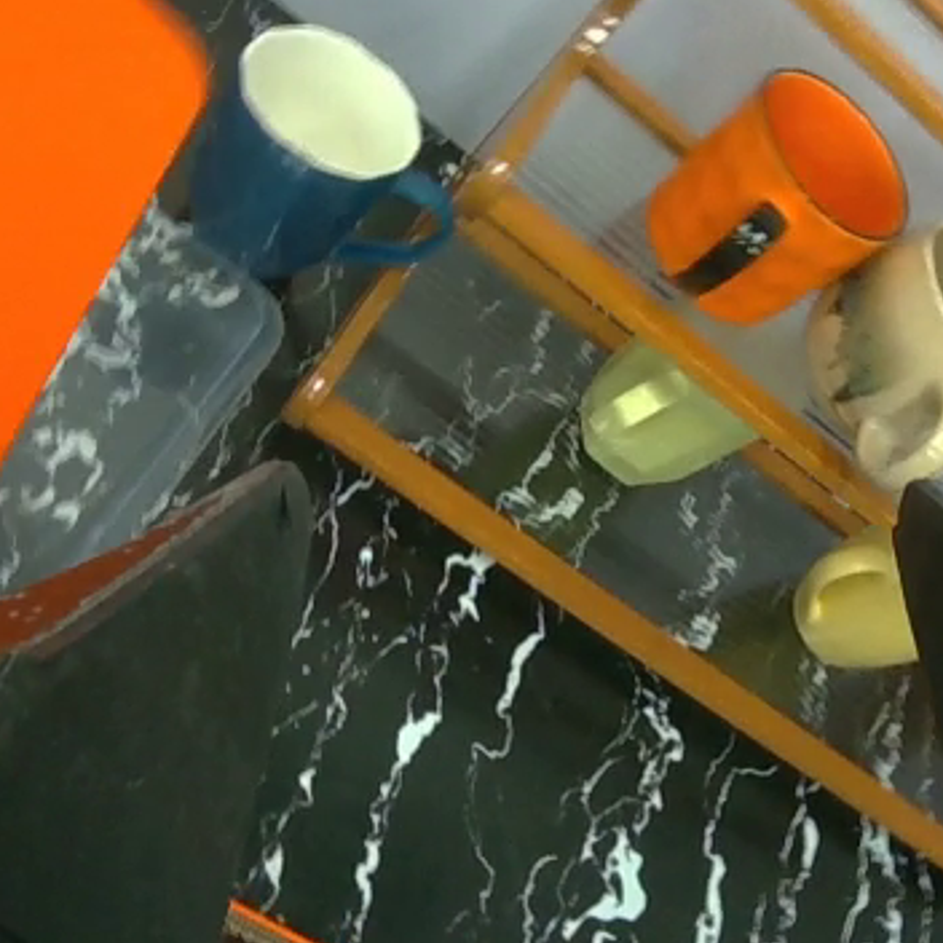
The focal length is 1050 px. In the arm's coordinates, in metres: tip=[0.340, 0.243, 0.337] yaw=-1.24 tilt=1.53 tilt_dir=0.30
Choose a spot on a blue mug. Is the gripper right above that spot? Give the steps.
Blue mug: at (312, 137)
Going straight down, the gripper lands at: (75, 886)
Offset right in the image ≈ -0.005 m (measured in the arm's xy plane; from this camera angle, the point appears right of the landing spot)
Offset up in the image ≈ 0.285 m
Image right, in the arm's axes = (cos(yaw), sin(yaw)) = (cos(-1.24), sin(-1.24)) = (0.325, -0.946)
Image up, in the arm's axes = (-sin(yaw), cos(yaw)) = (0.946, 0.325)
Move = offset right × image right + offset up × image up = -0.005 × (0.325, -0.946) + 0.285 × (0.946, 0.325) = (0.268, 0.097) m
Goal = tip + move = (0.340, 0.243) + (0.268, 0.097) = (0.608, 0.340) m
Length of the move = √(0.268² + 0.097²) = 0.285 m
Lined up (within 0.02 m)? 0.285 ≥ 0.02, so no
